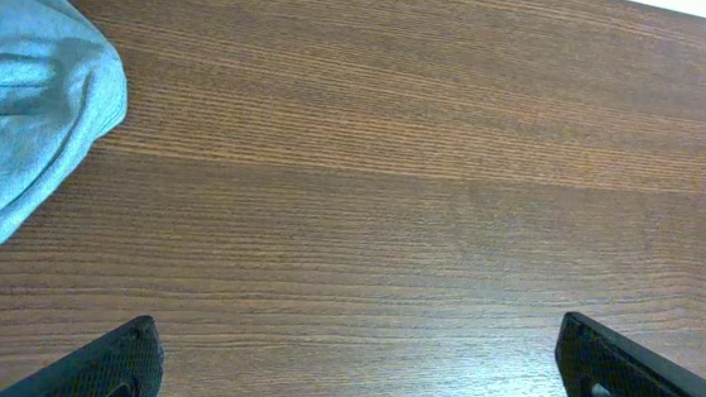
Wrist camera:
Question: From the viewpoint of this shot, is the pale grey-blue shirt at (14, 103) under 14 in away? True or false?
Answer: true

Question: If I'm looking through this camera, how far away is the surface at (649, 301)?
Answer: 12.0 in

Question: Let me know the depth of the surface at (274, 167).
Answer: 9.4 in

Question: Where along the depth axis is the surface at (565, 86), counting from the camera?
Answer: 11.4 in

